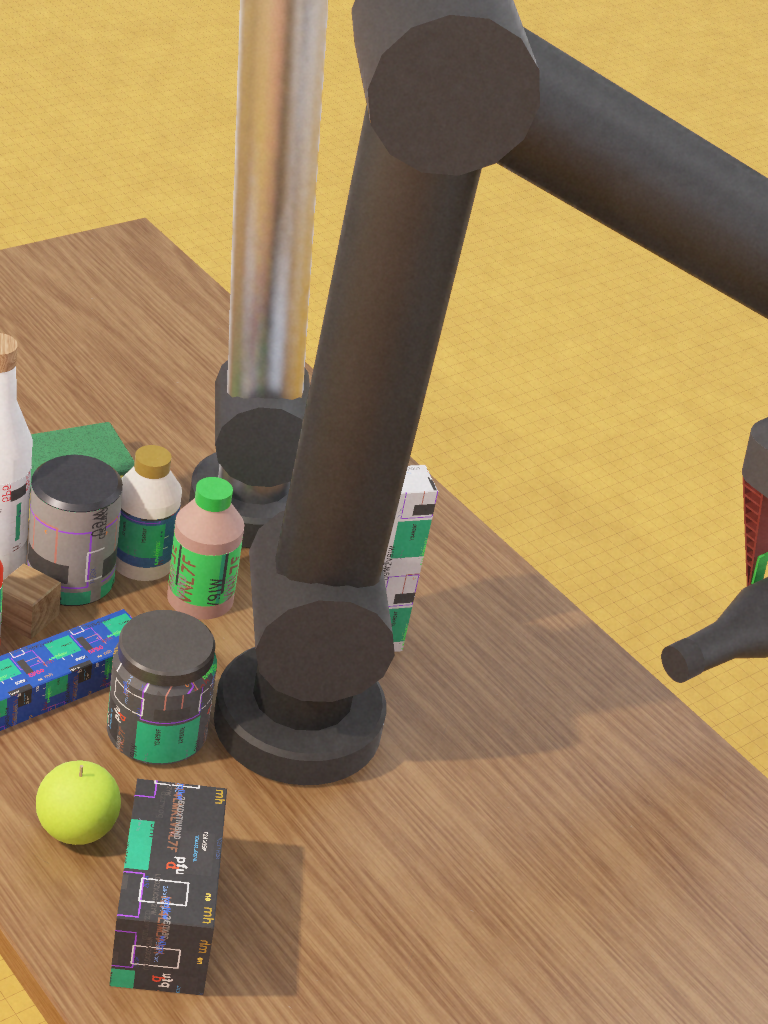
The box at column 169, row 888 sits 4.0 feet from the camera.
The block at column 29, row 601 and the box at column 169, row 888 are 1.1 feet apart.
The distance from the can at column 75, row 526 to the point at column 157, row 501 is 0.3 feet.
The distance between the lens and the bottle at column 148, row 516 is 5.0 feet.
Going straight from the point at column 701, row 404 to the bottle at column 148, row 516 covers 6.4 feet.
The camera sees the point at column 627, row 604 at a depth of 9.3 feet.
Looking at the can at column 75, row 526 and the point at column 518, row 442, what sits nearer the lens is the can at column 75, row 526.
